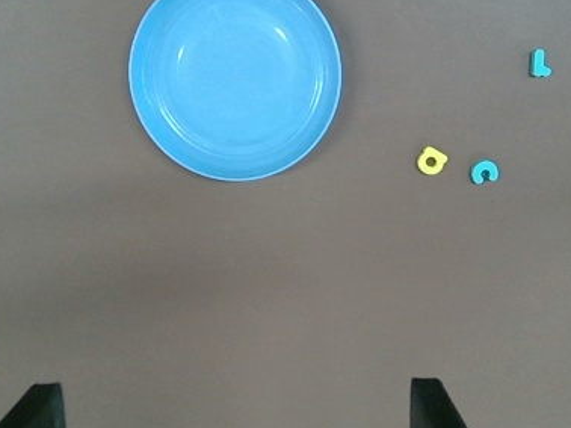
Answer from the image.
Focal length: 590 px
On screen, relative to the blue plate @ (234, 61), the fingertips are lower.
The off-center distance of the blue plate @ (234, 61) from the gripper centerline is 3 centimeters left.
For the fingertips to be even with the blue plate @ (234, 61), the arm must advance 41 centimeters.
